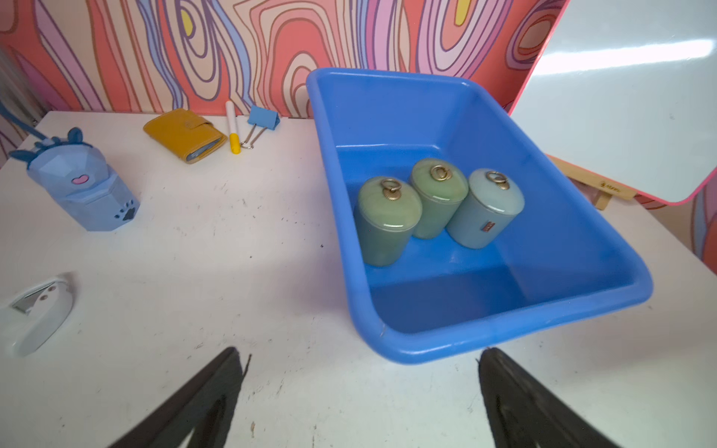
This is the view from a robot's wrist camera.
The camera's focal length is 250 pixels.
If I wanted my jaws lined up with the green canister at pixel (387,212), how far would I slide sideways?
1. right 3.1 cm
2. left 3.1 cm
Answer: 1.
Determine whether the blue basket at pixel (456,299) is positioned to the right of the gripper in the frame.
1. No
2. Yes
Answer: 2.
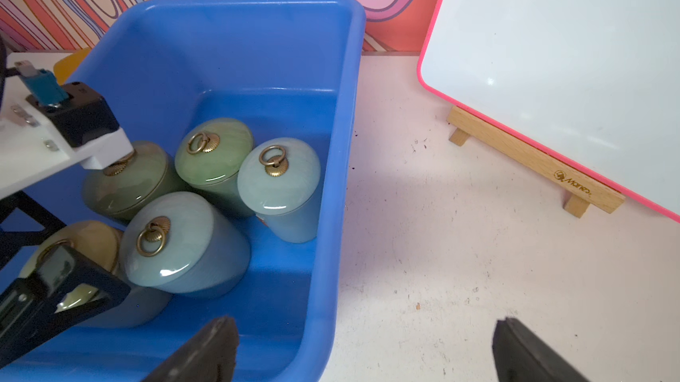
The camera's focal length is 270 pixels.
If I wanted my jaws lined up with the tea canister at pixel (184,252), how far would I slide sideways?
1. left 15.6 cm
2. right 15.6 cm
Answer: 1.
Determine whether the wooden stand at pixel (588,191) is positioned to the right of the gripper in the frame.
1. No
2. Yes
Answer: 2.
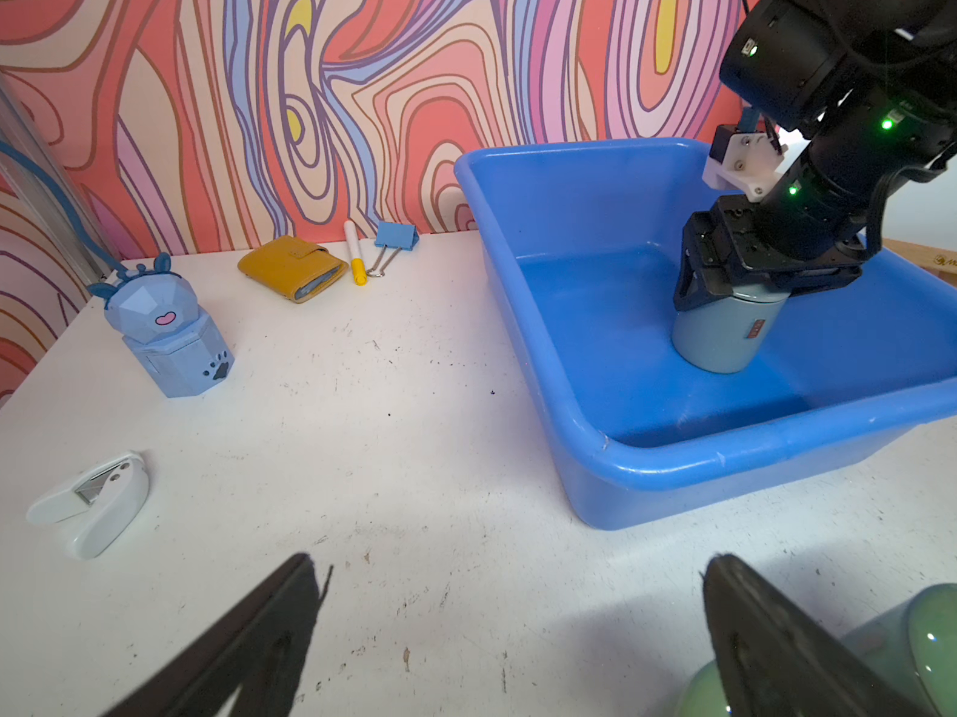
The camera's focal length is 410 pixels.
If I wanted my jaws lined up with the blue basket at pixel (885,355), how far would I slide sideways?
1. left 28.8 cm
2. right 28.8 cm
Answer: 2.
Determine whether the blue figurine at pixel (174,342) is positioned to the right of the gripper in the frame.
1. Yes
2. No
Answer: 2.
